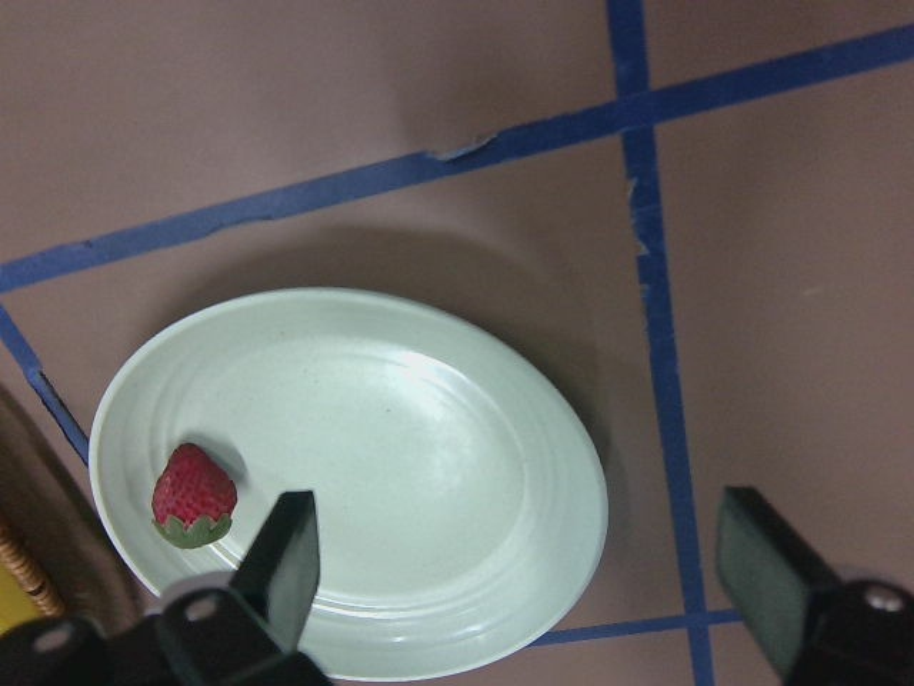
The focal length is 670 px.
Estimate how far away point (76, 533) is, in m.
0.31
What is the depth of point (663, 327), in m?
0.23
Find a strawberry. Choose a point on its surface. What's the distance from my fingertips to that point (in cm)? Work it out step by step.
Where the fingertips would meet: pixel (515, 503), depth ≈ 15.9 cm
Strawberry: pixel (194, 496), depth ≈ 25.4 cm
Ahead = object depth − fingertip depth = 25.4 − 15.9 = 9.5 cm
Right of the fingertips ≈ -11.5 cm
Down from the fingertips ≈ 2.1 cm
Total distance = √(ahead² + right² + down²) = √(9.5² + (-11.5)² + 2.1²) = 15.1 cm
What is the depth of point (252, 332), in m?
0.23
